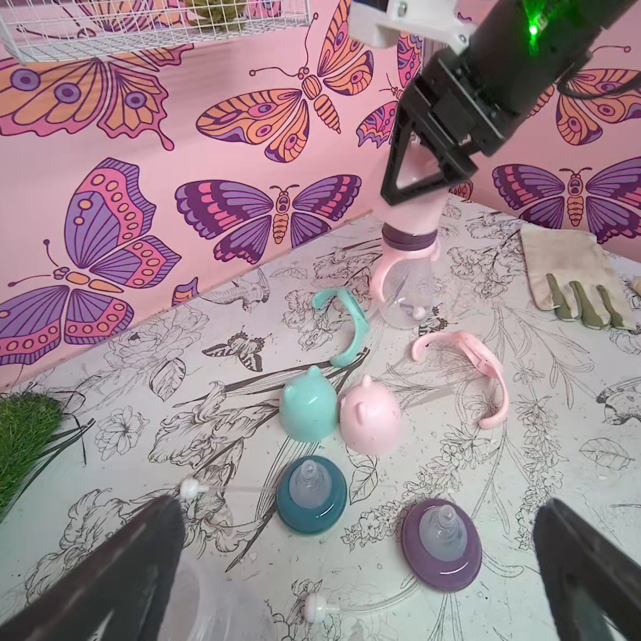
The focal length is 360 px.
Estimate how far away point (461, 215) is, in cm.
76.3
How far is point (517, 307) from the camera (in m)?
0.542
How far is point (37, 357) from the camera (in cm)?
50.1
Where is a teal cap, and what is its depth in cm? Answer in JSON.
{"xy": [307, 408], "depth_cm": 37.5}
